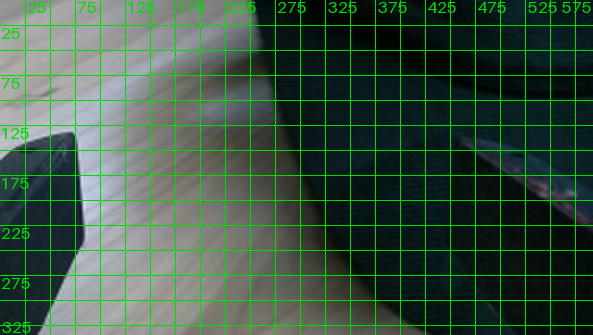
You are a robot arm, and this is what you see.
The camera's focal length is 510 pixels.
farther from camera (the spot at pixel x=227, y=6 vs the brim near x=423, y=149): The spot at pixel x=227, y=6.
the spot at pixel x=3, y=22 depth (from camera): 18.8 cm.
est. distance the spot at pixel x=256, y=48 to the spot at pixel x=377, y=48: 8.2 cm.
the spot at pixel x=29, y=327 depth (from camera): 7.2 cm.
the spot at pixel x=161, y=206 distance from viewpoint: 17.4 cm.
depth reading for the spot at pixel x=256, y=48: 23.2 cm.
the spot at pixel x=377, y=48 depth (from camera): 16.3 cm.
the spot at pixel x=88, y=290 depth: 15.0 cm.
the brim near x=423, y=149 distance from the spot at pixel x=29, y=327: 12.1 cm.
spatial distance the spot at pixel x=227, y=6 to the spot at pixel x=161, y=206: 11.4 cm.
